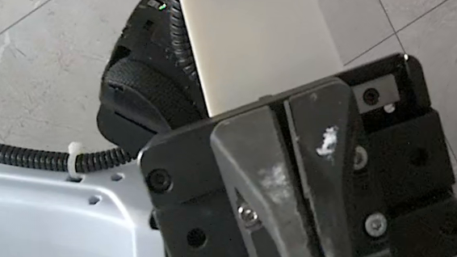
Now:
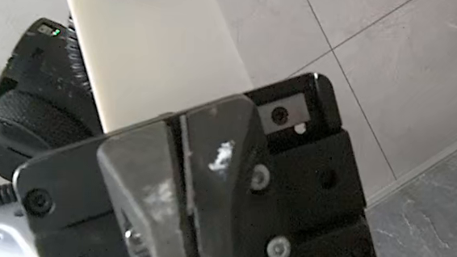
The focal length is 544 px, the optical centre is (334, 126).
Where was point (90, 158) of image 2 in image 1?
moved
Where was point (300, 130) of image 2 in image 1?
moved
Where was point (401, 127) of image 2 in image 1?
out of view
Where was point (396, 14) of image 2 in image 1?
out of view
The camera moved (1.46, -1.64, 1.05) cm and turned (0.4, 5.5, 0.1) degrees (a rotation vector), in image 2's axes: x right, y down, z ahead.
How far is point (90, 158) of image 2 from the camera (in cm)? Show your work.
In image 1: it moved, so can't triangulate
Depth by eye ≈ 15.6 cm
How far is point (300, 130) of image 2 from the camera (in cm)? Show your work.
In image 1: it moved, so can't triangulate
Depth by eye ≈ 18.6 cm
